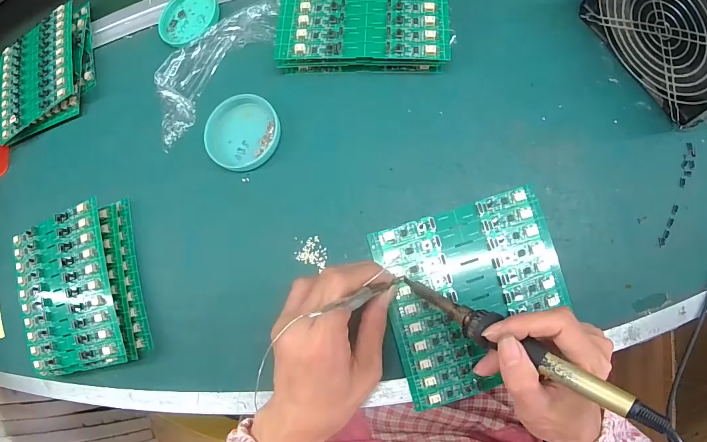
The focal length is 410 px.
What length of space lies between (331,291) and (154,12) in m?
0.359

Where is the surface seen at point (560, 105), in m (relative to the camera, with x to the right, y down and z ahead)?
(0.177, -0.095, 0.307)

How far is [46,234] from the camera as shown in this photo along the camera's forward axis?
31.0cm

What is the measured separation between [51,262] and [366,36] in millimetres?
350

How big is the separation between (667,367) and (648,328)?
0.421 metres

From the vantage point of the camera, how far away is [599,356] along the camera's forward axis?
19.8cm

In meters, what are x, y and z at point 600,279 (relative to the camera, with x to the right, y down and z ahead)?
(0.198, 0.050, 0.284)

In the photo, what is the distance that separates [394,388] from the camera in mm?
290

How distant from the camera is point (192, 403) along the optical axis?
30.3cm

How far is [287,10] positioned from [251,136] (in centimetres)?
11.4

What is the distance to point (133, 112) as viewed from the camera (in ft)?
1.159

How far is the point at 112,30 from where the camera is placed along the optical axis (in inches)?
14.55

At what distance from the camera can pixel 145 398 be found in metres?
0.305

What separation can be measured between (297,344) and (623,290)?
0.258 m

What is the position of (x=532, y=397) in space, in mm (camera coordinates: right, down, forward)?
(103, 103, 204)

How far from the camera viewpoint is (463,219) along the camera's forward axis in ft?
0.994

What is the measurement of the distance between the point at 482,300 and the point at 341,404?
12.7 cm

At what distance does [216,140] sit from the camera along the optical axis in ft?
1.098
